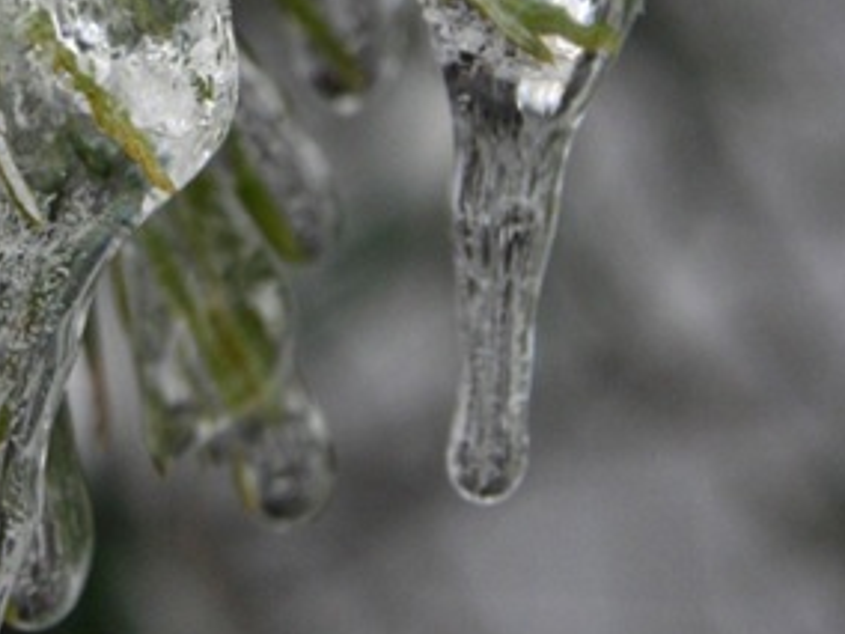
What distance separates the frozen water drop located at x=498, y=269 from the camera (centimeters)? Looks like 22.2 centimeters.
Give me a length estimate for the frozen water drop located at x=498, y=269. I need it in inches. Around 1.0 inches, longest side.
